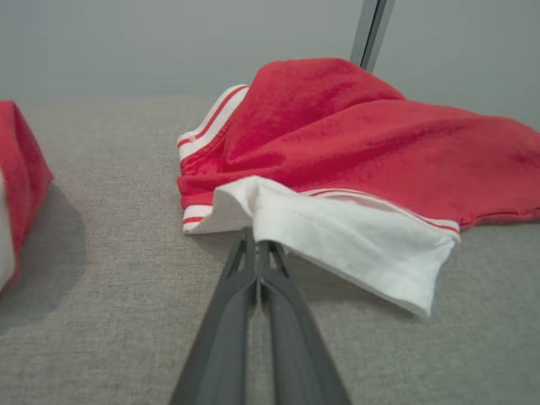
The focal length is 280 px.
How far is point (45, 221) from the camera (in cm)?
16.9
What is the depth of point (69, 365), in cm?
11.5
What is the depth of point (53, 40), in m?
0.510
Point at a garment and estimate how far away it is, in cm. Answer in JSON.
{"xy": [440, 169], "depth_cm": 18.1}
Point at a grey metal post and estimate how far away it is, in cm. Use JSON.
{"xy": [374, 17], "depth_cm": 54.9}
